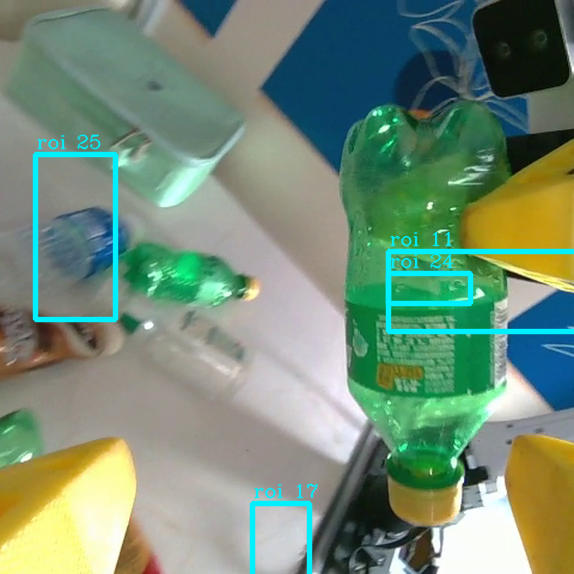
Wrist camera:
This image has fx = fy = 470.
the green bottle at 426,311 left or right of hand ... right
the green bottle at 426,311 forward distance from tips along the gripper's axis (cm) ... 7.2
